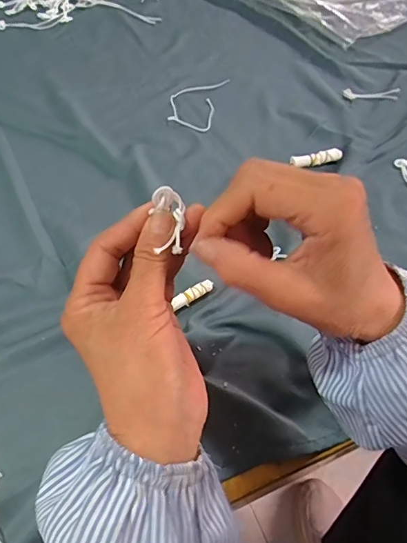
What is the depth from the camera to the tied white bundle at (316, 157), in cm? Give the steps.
Opposite edges: (289, 163), (343, 153)
Real span across the view ~ 7.2 cm
Span in pixels = sqrt((343 - 289)**2 + (163 - 153)**2) = 55 px
Focal length ~ 440 px
Depth = focal length * real span / span in pixels = 440 * 7.2 / 55 = 57.6 cm
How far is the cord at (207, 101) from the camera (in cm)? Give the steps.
Opposite edges: (224, 80), (203, 133)
Real span across the view ~ 8.6 cm
Span in pixels = sqrt((224 - 203)**2 + (133 - 80)**2) = 57 px
Depth = focal length * real span / span in pixels = 440 * 8.6 / 57 = 66.4 cm
